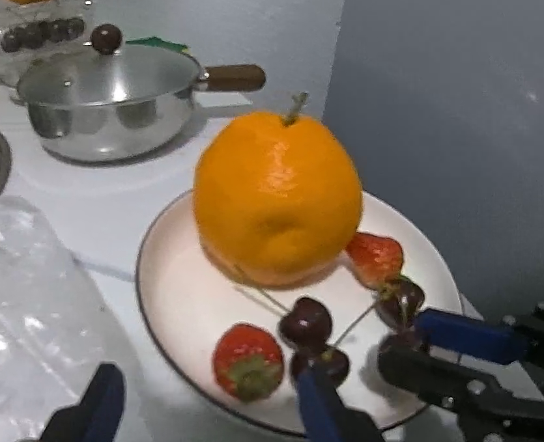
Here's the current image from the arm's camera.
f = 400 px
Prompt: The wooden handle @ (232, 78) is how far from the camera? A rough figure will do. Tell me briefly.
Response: Around 366 mm.

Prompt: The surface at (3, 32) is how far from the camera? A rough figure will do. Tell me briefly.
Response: Around 341 mm.

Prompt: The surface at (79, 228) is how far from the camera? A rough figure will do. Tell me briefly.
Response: Around 253 mm.

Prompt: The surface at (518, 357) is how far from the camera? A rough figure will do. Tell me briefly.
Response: Around 152 mm.

